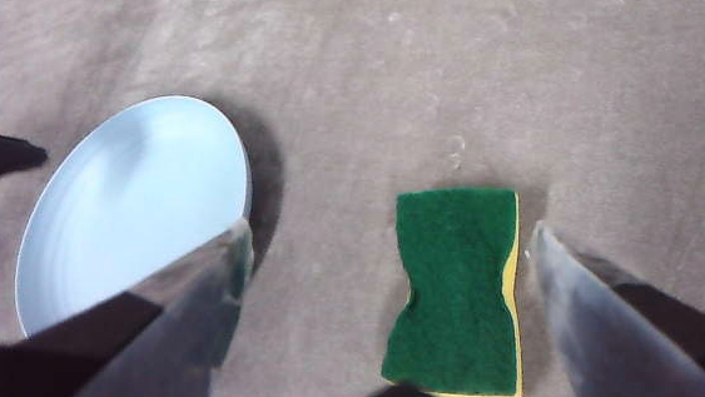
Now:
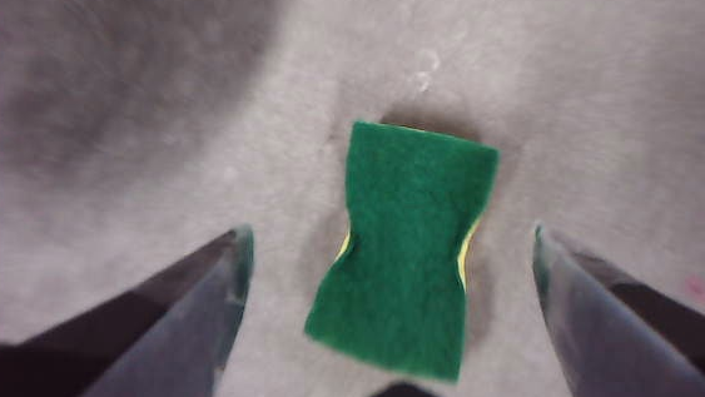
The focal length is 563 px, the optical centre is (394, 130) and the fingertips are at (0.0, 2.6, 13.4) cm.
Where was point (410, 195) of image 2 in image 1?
[447, 241]
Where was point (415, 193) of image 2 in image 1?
[451, 238]
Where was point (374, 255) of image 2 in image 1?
[429, 299]
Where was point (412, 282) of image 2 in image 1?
[461, 311]
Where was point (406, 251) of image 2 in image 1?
[452, 287]
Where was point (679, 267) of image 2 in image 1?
out of view
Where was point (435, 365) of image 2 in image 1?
[493, 381]
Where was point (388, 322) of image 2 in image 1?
[447, 350]
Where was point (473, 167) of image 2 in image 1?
[495, 207]
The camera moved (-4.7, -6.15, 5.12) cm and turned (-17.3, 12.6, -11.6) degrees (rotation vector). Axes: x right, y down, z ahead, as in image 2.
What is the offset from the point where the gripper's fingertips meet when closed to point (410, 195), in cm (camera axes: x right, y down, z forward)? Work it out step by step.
In image 1: (447, 241)
Lens distortion: small
With the camera's turn undone = (447, 241) rotated by (17.3, -12.6, 11.6) degrees = (317, 66)
Disparity in y = 66 − 195 = -129 px
Pixels from centre = 66 − 130 = -64 px
Depth = (focal length × move down − pixels from centre × move ahead) / disparity = (563 × (-6.15) − (-64) × 5.12) / (-129) = (-3462.45 − (-327.68)) / (-129) = -3134.77 / (-129) = 24.3 cm
Right of the camera = (x − centre x) × depth / focal length = (410 − 394) × 24.3 / 563 = 0.7 cm
Down from the camera = (y − centre y) × depth / focal length = (195 − 130) × 24.3 / 563 = 2.8 cm
Offset = (right, down, depth) − fingertips = (0.7, 2.8, 24.3) − (0.0, 2.6, 13.4) = (0.7, 0.2, 10.9) cm
Is that point where the fingertips would close? no
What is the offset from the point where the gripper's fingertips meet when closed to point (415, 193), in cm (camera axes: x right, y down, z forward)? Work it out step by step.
In image 1: (451, 238)
Lens distortion: small
With the camera's turn undone = (451, 238) rotated by (17.3, -12.6, 11.6) degrees = (321, 64)
Disparity in y = 64 − 193 = -129 px
Pixels from centre = 64 − 130 = -66 px
Depth = (focal length × move down − pixels from centre × move ahead) / disparity = (563 × (-6.15) − (-66) × 5.12) / (-129) = (-3462.45 − (-337.92)) / (-129) = -3124.53 / (-129) = 24.2 cm
Right of the camera = (x − centre x) × depth / focal length = (415 − 394) × 24.2 / 563 = 0.9 cm
Down from the camera = (y − centre y) × depth / focal length = (193 − 130) × 24.2 / 563 = 2.7 cm
Offset = (right, down, depth) − fingertips = (0.9, 2.7, 24.2) − (0.0, 2.6, 13.4) = (0.9, 0.1, 10.8) cm
Is that point where the fingertips would close? no
